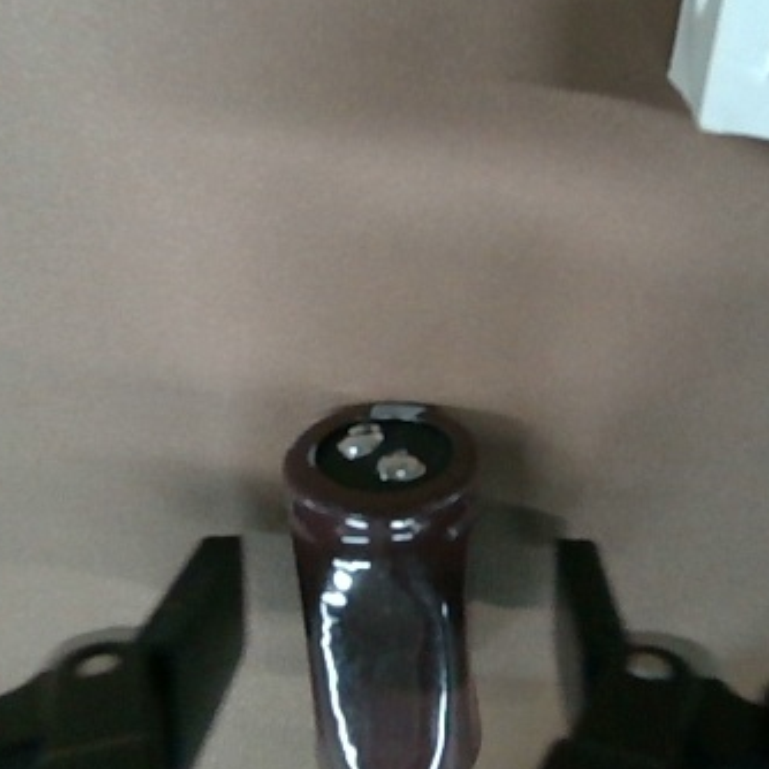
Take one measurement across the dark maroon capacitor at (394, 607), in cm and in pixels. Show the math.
True size ≈ 2.5 cm
Edge pixels: (303, 608), (465, 607)
Apparent size = √((465 - 303)² + (608 - 607)²) = 162 px
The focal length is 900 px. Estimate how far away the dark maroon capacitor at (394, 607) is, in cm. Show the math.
Depth = focal length · true size / apparent size = 900 · 2.5 / 162 = 13.9 cm
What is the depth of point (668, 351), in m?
0.144
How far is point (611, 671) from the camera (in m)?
0.116
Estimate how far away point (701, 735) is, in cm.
10.7
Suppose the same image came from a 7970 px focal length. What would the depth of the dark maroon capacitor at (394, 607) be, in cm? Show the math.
Depth = focal length · true size / apparent size = 7970 · 2.5 / 162 = 123.0 cm
